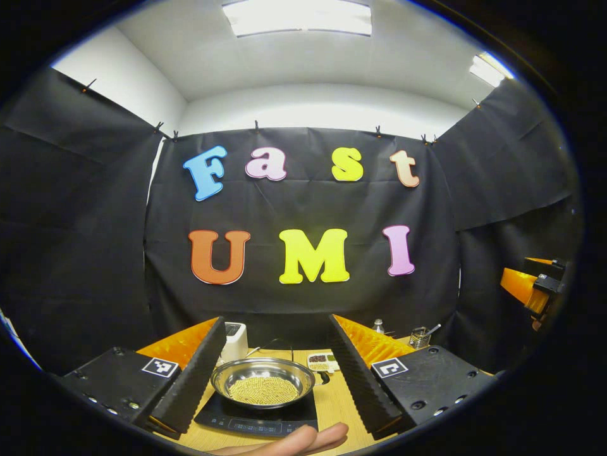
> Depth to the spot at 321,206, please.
102.2 cm.
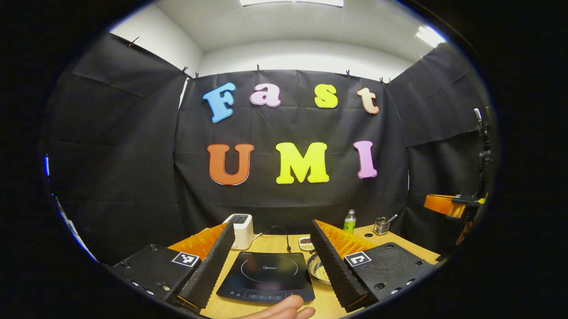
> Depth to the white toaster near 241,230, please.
57.7 cm.
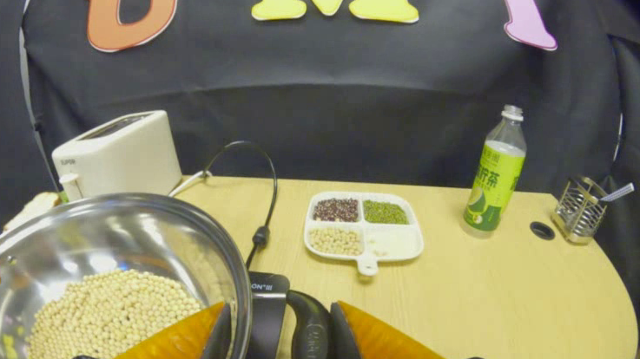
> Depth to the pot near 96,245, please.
19.0 cm.
